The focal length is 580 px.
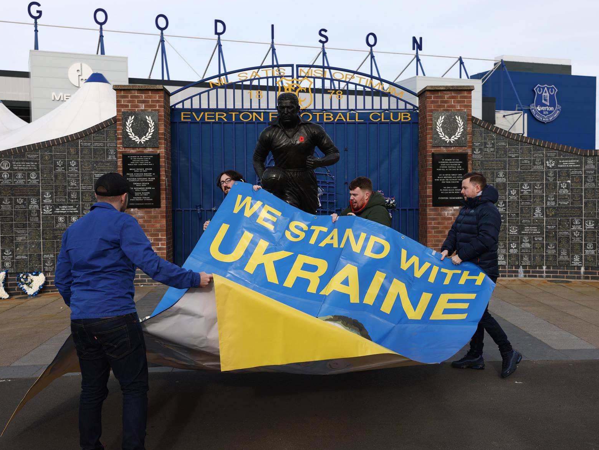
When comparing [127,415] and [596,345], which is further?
[596,345]

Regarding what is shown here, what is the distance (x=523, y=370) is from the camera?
17.9 feet

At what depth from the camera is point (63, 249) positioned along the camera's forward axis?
351cm

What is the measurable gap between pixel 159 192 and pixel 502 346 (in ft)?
23.2

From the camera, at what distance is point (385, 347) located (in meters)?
4.26

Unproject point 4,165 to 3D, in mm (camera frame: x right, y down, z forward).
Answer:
(-5233, -1057, 10326)

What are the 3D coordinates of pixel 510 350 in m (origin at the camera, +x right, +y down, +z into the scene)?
(1.98, 1.17, 5.34)

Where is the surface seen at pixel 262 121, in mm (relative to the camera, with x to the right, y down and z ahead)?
(-704, -1962, 11009)

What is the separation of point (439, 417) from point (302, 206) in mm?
2520

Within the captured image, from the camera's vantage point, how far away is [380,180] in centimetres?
1129

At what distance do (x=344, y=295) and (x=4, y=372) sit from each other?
350 cm

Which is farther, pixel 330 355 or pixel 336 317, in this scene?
pixel 336 317

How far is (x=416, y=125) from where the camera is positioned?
11.2 m

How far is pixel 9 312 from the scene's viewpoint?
901 cm

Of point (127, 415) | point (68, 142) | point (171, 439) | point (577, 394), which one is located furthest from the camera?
point (68, 142)

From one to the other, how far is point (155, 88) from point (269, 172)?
564 centimetres

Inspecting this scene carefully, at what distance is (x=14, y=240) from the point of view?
1035 centimetres

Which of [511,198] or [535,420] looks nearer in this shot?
[535,420]

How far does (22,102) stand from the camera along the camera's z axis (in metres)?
28.9

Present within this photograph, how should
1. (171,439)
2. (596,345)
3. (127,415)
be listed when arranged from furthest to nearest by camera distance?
(596,345), (171,439), (127,415)

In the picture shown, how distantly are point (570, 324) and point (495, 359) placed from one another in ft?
6.91

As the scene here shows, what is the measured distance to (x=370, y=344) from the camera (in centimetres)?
380

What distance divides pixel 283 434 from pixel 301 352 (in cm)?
74
